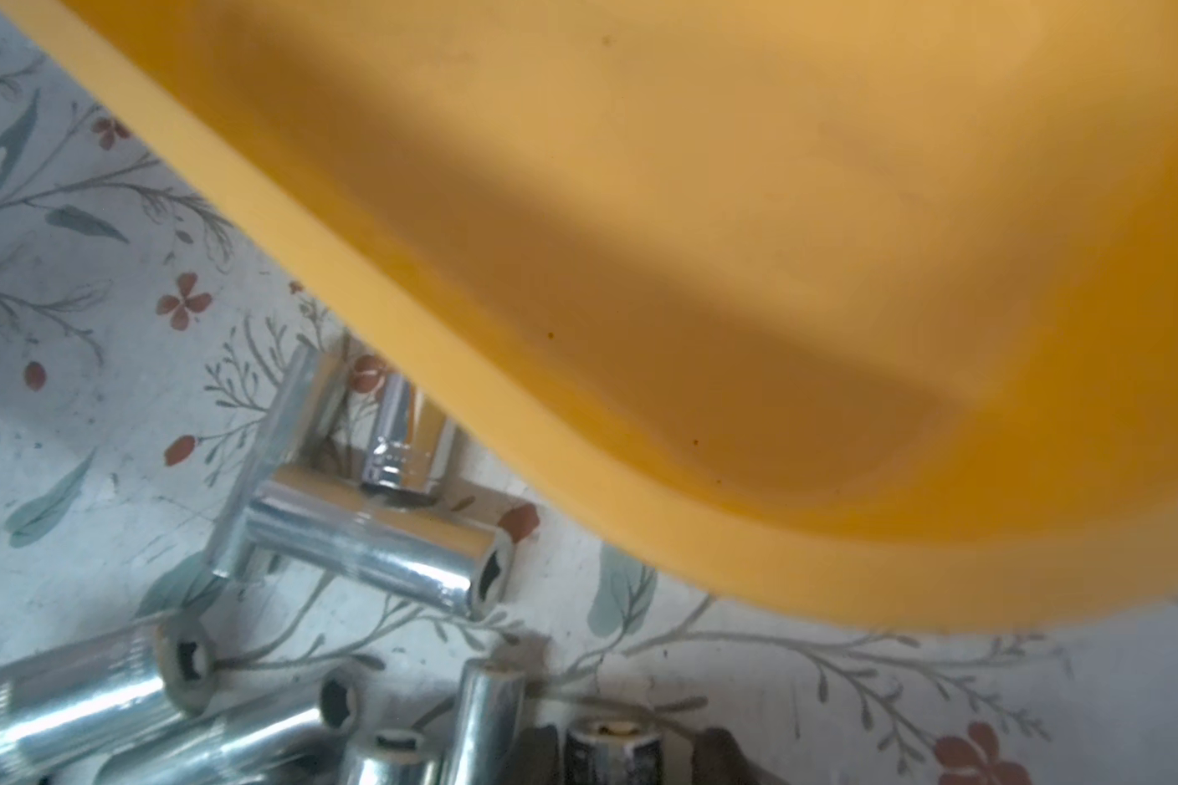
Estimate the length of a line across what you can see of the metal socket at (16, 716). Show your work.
Real size ~ 1.9 cm
Endpoints: (0, 668), (37, 777)
Size in the image = sqrt((37 - 0)**2 + (777 - 668)**2) = 115 px
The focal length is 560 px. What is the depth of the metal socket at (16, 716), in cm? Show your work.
Distance from the camera = focal length * real size / size in the image = 560 * 1.9 / 115 = 9.3 cm
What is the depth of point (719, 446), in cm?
11.1
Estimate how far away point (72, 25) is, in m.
0.068
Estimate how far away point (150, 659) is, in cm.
10.1
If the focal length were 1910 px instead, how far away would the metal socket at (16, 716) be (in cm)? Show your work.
Distance from the camera = focal length * real size / size in the image = 1910 * 1.9 / 115 = 31.6 cm
